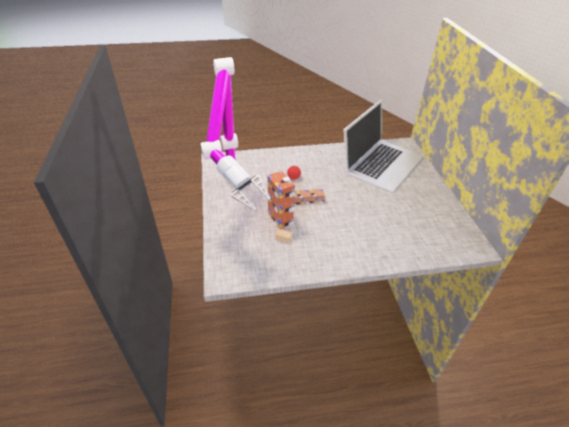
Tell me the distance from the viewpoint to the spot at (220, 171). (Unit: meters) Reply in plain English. The camera sees the spot at (220, 171) at a depth of 1.21m.
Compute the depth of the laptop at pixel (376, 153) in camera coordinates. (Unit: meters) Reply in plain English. From the look of it, the laptop at pixel (376, 153) is 1.81m from the camera.
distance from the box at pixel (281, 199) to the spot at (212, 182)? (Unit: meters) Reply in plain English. Straight-line distance, the box at pixel (281, 199) to the spot at (212, 182): 0.42m.
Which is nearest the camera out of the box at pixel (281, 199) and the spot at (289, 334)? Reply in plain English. Checking the box at pixel (281, 199) against the spot at (289, 334), the one with less depth is the box at pixel (281, 199).
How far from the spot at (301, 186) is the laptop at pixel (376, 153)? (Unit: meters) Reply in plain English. The 3D distance between the laptop at pixel (376, 153) and the spot at (301, 186) comes to 0.42m.
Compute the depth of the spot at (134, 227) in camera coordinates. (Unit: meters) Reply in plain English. Looking through the camera, the spot at (134, 227) is about 1.62m away.
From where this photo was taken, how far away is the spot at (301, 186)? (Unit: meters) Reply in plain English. The camera sees the spot at (301, 186) at a depth of 1.65m.
